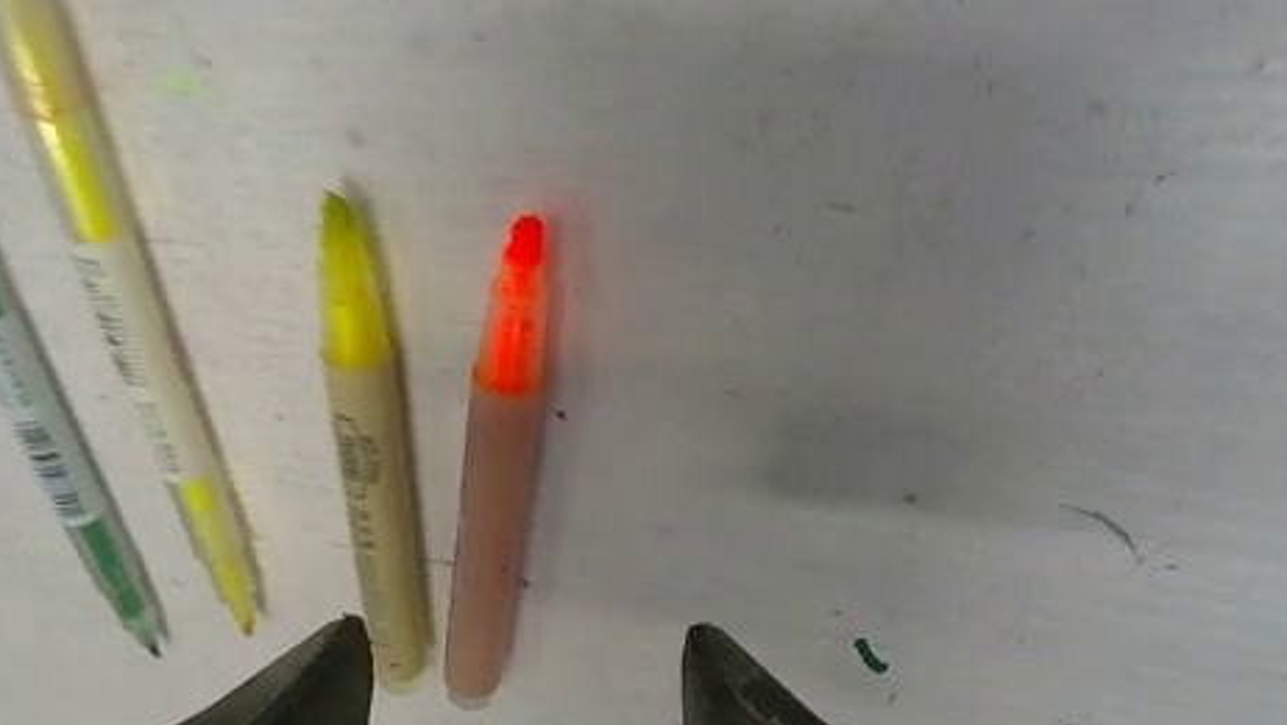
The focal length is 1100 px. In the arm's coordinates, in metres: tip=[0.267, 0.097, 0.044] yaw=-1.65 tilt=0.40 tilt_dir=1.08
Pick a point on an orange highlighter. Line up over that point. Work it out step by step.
Orange highlighter: at (502, 439)
Spot straight below the gripper: (615, 484)
Gap right in the picture: about -0.016 m
Gap up in the picture: about 0.010 m
Picture right, in the arm's axes = (cos(yaw), sin(yaw)) = (cos(-1.65), sin(-1.65)) = (-0.079, -0.997)
Picture up, in the arm's axes = (-sin(yaw), cos(yaw)) = (0.997, -0.079)
Move = gap right * picture right + gap up * picture up = -0.016 * (-0.079, -0.997) + 0.010 * (0.997, -0.079) = (0.011, 0.015) m
Goal = tip + move = (0.267, 0.097) + (0.011, 0.015) = (0.278, 0.112) m
Length of the move = sqrt(0.011^2 + 0.015^2) = 0.019 m
Lined up to begin with (within 0.02 m)? 0.019 < 0.02, so yes
